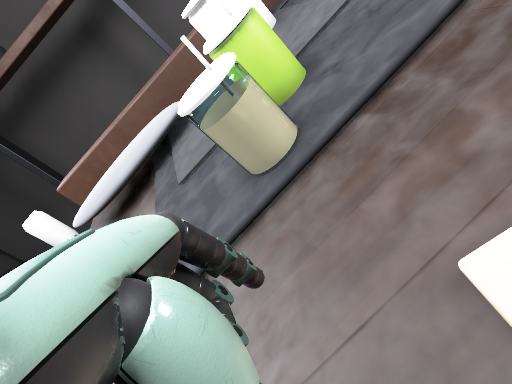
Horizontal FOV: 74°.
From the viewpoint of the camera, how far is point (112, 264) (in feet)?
0.247

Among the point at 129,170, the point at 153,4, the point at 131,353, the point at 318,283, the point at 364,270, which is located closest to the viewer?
the point at 131,353

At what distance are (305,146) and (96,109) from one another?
6.856 ft

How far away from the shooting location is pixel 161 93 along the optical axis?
1.152m

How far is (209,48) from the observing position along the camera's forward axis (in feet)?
1.656

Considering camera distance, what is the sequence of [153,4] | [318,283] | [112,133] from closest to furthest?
[318,283], [112,133], [153,4]

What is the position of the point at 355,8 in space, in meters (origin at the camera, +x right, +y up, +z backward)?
(0.170, 0.313, -0.578)

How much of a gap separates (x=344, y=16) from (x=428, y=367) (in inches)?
22.59

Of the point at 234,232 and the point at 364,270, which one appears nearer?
the point at 364,270

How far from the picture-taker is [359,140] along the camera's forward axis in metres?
0.368

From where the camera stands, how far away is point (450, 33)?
370 mm

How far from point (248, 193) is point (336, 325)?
0.227 metres

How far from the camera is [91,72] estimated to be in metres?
2.062

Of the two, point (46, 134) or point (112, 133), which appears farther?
point (46, 134)

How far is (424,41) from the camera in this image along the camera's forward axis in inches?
15.35

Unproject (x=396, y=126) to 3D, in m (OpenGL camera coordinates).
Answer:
(0.141, 0.066, -0.339)

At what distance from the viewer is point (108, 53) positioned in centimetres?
204.9

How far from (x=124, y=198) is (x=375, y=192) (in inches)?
35.16

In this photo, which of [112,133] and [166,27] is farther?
[166,27]

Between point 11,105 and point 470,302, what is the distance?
247.3 centimetres

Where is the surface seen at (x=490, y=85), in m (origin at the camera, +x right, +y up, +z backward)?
(0.198, 0.090, -0.285)

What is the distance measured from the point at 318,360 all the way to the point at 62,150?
2.359 m

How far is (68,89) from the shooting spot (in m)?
2.062
